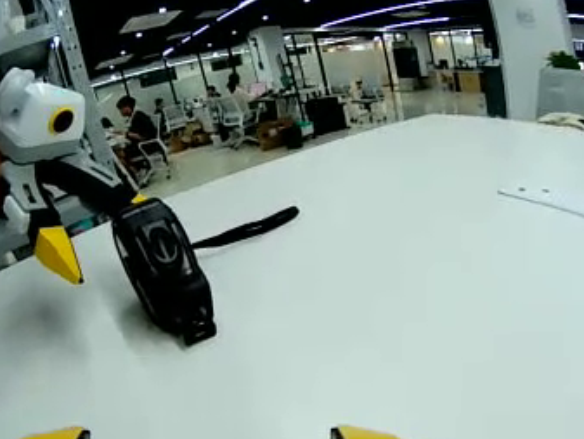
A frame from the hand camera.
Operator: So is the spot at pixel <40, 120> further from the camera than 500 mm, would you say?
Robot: No.
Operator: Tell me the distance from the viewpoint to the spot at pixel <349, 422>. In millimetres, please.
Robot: 152 mm.
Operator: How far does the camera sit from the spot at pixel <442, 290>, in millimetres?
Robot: 239 mm.
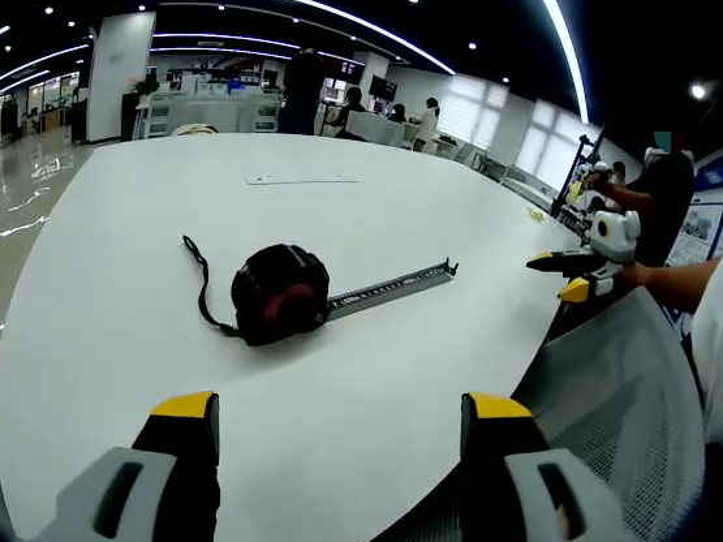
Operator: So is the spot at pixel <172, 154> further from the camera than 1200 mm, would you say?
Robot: No.
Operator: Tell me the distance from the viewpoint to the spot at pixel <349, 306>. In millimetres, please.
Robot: 306 mm.
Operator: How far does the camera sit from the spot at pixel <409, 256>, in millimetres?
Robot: 448 mm.
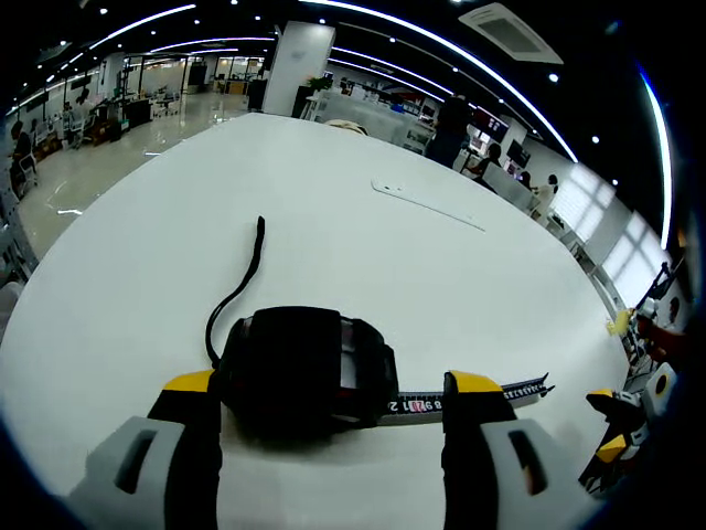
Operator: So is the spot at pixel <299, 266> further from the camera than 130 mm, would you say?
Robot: Yes.
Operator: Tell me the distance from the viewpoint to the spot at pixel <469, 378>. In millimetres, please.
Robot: 83 mm.
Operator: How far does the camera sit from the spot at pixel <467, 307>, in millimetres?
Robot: 253 mm.
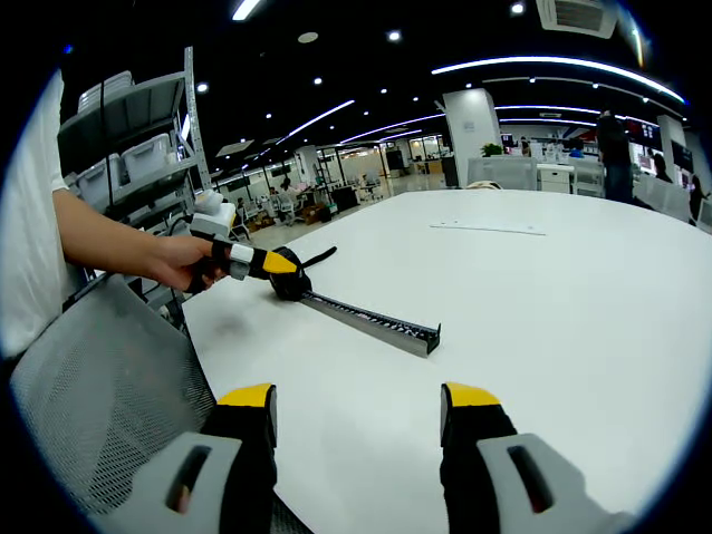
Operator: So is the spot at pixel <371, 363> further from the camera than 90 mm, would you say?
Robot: Yes.
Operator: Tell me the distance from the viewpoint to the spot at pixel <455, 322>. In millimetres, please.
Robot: 245 mm.
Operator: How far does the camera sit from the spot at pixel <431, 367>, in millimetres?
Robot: 198 mm.
